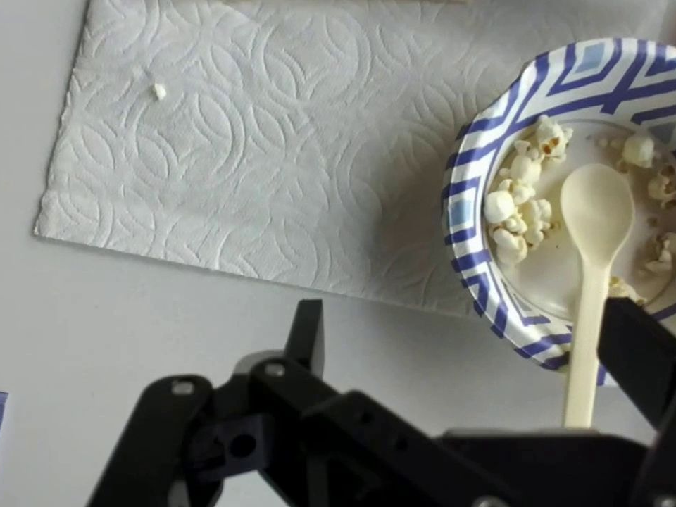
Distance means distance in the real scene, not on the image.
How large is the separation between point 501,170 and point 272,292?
12.4 cm

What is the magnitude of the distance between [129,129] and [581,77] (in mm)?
212

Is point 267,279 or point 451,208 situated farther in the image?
point 267,279

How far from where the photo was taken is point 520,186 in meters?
0.235

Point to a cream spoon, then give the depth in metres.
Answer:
[596,225], 0.232 metres

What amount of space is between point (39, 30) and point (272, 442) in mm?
247

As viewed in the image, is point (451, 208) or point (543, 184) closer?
point (451, 208)

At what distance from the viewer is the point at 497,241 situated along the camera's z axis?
0.777 feet

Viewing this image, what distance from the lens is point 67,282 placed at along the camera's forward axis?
9.97 inches

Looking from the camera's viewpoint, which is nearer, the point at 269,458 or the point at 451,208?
the point at 269,458

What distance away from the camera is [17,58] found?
262 millimetres

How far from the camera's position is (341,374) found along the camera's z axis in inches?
9.72

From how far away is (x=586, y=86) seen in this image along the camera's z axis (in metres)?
0.228

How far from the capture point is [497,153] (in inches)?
9.24

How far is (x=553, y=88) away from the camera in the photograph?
0.224 meters

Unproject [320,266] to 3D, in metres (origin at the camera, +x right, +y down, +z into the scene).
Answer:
(-0.008, 0.006, 0.250)

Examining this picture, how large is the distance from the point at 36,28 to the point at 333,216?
172mm

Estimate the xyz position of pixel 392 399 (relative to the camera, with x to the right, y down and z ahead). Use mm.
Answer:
(26, 70, 246)
